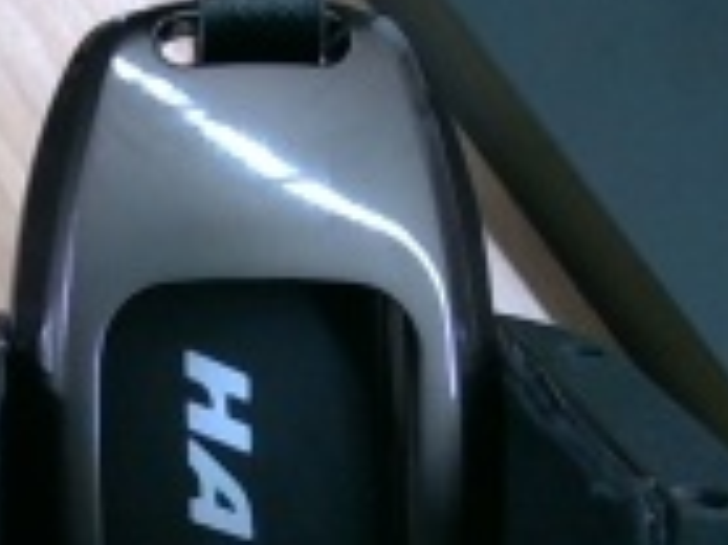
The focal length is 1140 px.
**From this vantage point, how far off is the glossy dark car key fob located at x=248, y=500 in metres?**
About 0.087 m.

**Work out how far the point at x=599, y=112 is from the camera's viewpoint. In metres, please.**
About 0.229 m.

